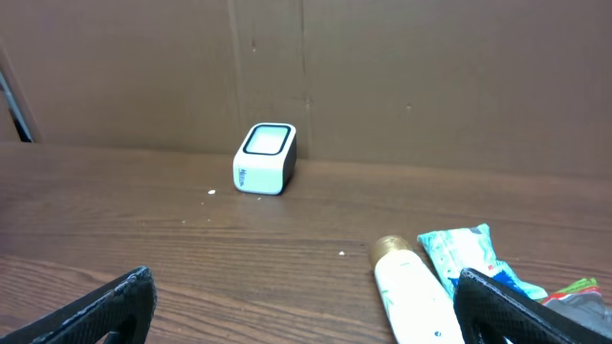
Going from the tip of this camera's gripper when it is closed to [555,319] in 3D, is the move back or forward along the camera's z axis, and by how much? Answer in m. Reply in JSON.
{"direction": "back", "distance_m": 0.032}

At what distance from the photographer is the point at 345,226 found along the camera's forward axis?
43.5cm

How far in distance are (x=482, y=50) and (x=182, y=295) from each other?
22.00 inches

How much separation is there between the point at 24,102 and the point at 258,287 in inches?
35.66

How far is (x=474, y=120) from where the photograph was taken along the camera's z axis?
21.41 inches

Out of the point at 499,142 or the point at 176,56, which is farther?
the point at 176,56

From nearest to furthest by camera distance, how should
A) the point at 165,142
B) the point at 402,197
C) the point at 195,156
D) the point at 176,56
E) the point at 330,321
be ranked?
1. the point at 330,321
2. the point at 402,197
3. the point at 176,56
4. the point at 195,156
5. the point at 165,142

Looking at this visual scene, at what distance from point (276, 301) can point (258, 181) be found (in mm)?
235

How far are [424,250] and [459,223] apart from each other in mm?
88

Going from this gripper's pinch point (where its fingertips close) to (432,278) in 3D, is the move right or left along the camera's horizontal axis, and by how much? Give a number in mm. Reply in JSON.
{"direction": "right", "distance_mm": 121}

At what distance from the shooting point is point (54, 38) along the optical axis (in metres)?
0.712

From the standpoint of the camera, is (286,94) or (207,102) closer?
(286,94)

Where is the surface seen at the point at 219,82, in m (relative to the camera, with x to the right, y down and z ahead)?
(-0.174, -0.183, 0.645)

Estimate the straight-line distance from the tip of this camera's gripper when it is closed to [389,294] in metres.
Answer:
0.217

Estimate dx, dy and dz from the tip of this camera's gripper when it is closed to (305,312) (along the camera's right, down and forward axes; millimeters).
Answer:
(3, 107, 213)

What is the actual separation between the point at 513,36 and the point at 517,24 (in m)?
0.018

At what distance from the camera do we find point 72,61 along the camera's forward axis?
72.6 cm

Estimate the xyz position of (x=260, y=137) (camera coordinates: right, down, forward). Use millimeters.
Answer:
(-76, -60, 559)

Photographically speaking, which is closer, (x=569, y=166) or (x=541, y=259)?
(x=541, y=259)

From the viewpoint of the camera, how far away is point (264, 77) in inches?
24.20

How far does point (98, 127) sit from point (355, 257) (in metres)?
0.750

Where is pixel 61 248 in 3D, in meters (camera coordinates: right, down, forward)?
(-0.327, 0.106, 0.416)

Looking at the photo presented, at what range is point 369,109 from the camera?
58.5cm

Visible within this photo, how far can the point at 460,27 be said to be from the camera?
491 mm

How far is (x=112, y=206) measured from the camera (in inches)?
20.14

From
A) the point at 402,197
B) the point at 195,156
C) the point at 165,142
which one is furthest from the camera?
the point at 165,142

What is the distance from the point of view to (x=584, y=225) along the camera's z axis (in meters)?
0.411
